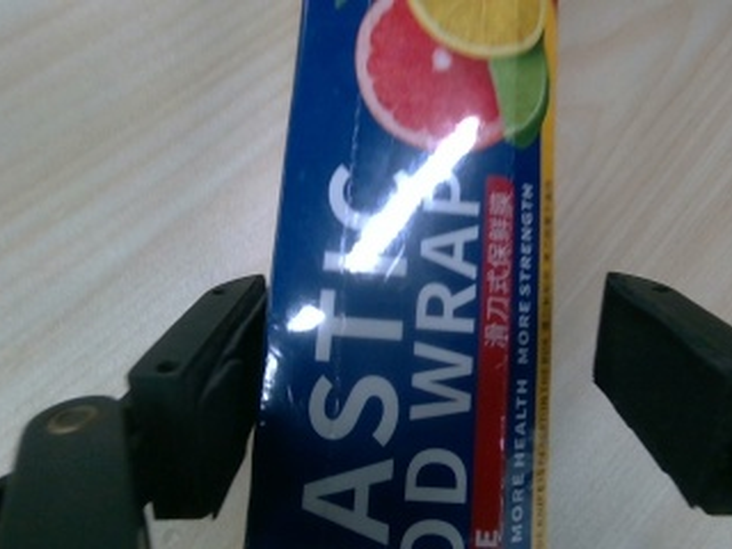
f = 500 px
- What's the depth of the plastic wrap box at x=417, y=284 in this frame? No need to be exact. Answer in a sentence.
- Its depth is about 3 inches.
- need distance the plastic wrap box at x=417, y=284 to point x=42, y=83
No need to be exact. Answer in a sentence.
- They're about 5 inches apart.
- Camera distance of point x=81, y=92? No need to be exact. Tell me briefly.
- 5 inches.
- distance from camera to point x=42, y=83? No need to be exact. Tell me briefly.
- About 5 inches from the camera.
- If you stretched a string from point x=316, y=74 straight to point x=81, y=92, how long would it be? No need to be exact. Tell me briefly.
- Close to 3 inches.
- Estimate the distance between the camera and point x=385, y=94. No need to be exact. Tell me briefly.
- Depth: 3 inches.
